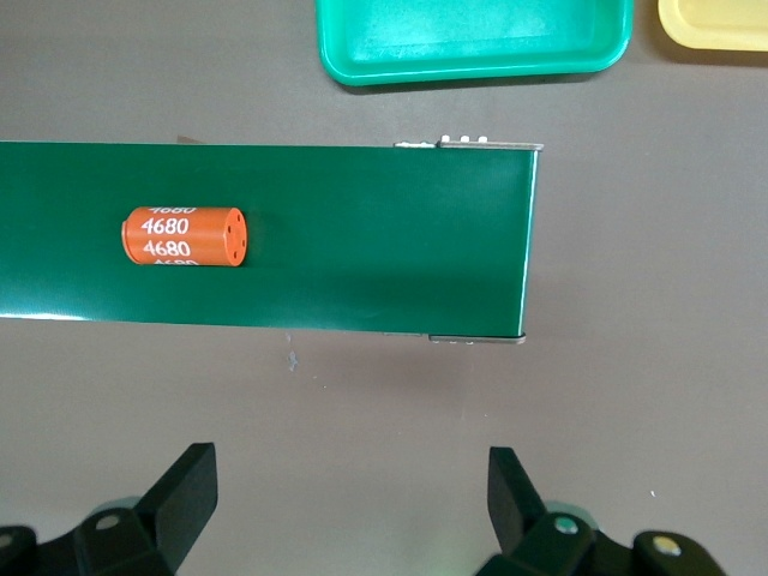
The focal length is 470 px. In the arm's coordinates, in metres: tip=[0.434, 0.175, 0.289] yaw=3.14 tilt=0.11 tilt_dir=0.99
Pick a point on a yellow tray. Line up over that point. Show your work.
Yellow tray: at (711, 24)
Where the gripper would land: (387, 306)
Gap right in the image ≈ 0.266 m
Gap up in the image ≈ 0.222 m
Image right, in the arm's axes = (cos(yaw), sin(yaw)) = (cos(3.14), sin(3.14)) = (-1.000, 0.002)
Image up, in the arm's axes = (-sin(yaw), cos(yaw)) = (-0.002, -1.000)
Move = gap right * image right + gap up * image up = 0.266 * (-1.000, 0.002) + 0.222 * (-0.002, -1.000) = (-0.266, -0.221) m
Goal = tip + move = (0.434, 0.175) + (-0.266, -0.221) = (0.168, -0.046) m
Length of the move = sqrt((-0.266)^2 + (-0.221)^2) = 0.346 m
Lined up to begin with (within 0.02 m)? 0.346 >= 0.02, so no
